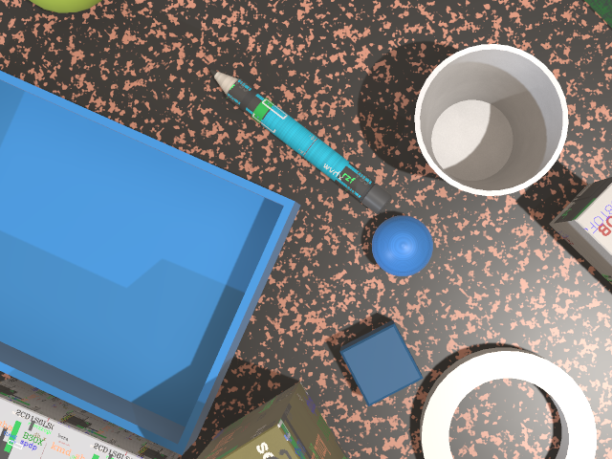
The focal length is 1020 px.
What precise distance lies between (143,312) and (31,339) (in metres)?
0.080

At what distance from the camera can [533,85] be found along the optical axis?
23.58 inches

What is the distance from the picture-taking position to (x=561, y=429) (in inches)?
26.56

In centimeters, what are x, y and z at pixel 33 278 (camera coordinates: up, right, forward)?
(-3.4, -18.5, 69.5)

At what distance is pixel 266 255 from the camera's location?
635 millimetres

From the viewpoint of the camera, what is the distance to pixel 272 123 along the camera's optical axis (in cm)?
67.5

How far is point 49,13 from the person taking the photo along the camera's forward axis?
0.702m

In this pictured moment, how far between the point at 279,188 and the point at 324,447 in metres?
0.177

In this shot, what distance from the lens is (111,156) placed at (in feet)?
2.277

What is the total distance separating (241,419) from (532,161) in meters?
0.252

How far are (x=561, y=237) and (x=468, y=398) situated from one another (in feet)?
0.405

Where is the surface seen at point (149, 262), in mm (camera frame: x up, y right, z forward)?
(-22, -106, 691)

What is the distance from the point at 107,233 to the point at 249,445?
0.231 metres

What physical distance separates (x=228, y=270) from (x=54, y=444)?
0.525 ft

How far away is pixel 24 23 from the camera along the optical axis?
0.703 meters

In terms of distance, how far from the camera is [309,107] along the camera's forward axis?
27.14 inches

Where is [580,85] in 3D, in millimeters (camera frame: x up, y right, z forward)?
(96, 182, 679)

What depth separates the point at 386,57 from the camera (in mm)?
687
